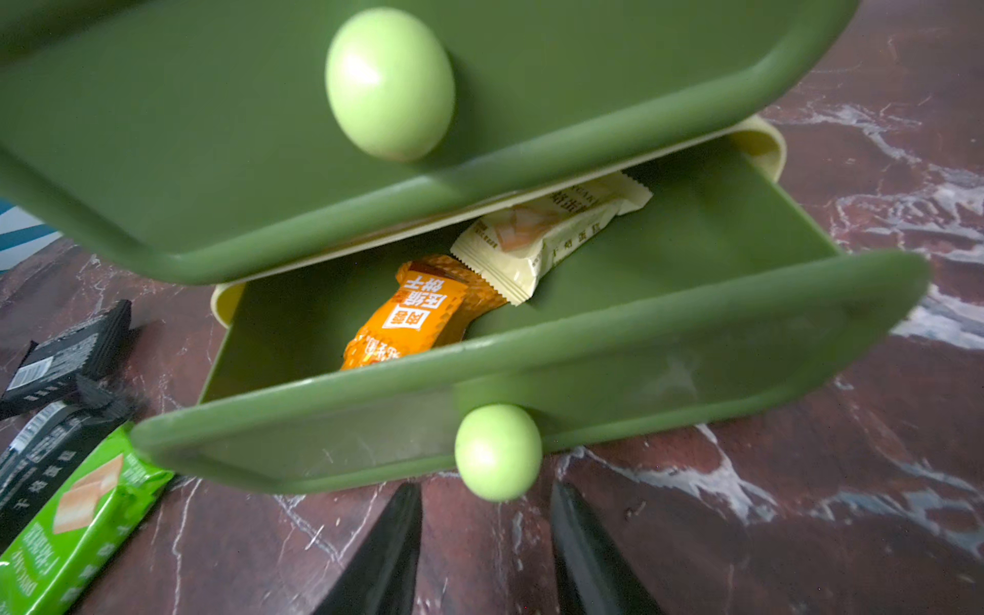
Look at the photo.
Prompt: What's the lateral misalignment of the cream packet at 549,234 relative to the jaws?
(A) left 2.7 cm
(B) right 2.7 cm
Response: (B) right 2.7 cm

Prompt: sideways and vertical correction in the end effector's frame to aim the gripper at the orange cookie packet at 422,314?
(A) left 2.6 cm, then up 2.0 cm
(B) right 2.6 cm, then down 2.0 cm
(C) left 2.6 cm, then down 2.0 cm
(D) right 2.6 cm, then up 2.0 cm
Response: (A) left 2.6 cm, then up 2.0 cm

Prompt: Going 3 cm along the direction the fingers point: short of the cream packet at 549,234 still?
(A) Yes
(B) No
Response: (A) Yes

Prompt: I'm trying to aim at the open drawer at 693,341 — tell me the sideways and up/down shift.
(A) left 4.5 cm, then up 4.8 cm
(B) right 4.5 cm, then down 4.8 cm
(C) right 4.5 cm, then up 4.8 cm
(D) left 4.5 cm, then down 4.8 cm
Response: (C) right 4.5 cm, then up 4.8 cm

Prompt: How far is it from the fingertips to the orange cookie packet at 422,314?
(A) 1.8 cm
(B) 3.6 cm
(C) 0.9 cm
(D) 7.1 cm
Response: (D) 7.1 cm

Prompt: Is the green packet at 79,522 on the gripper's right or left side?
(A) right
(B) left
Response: (B) left

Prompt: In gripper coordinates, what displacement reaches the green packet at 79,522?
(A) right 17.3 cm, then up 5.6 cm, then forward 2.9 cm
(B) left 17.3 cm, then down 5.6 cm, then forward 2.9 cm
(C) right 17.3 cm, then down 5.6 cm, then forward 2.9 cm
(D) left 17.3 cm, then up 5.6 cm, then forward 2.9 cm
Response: (B) left 17.3 cm, then down 5.6 cm, then forward 2.9 cm

